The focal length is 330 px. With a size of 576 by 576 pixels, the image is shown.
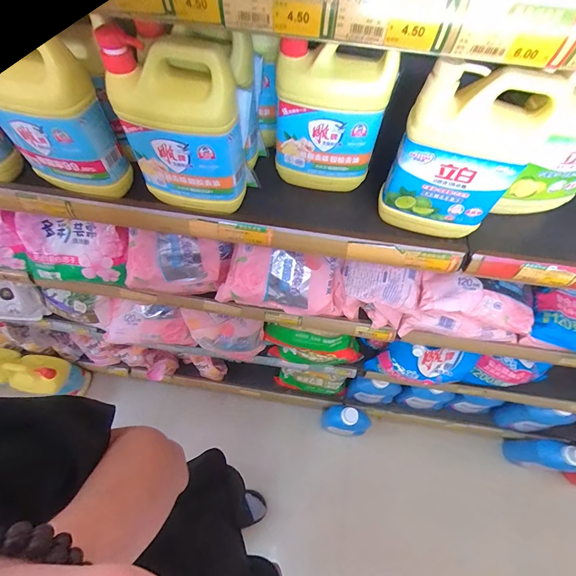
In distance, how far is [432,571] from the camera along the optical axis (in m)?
1.295

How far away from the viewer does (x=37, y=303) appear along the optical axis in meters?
1.044

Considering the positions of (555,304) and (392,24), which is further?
(555,304)

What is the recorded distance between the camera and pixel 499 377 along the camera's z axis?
990 millimetres

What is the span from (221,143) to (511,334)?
0.710 metres

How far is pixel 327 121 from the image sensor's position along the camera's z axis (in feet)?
1.429

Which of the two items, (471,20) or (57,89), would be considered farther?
(57,89)

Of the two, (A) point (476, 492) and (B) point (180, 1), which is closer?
(B) point (180, 1)

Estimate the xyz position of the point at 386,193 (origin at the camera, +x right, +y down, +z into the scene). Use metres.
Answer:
(0.142, -0.136, 0.473)

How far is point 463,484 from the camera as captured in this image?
4.346 ft

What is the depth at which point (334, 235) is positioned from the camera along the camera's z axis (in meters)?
0.501

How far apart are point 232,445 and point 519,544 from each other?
1188mm

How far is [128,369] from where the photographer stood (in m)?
1.392

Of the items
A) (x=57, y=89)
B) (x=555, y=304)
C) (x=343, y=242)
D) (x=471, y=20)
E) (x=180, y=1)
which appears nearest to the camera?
(x=471, y=20)

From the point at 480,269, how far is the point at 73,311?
109.4 centimetres

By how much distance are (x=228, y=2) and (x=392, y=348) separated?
84.6 cm

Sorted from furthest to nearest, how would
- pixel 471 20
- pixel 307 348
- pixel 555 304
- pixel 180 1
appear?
pixel 307 348 > pixel 555 304 > pixel 180 1 > pixel 471 20

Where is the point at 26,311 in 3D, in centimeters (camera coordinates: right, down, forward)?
(-84.7, 7.5, 105.8)

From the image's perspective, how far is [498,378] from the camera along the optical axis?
991 mm

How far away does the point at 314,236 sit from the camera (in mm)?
504

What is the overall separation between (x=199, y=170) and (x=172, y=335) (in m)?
0.718

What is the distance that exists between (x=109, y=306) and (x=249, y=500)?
871 millimetres

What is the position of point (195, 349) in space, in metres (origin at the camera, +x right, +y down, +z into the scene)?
(-0.313, 0.206, 1.104)
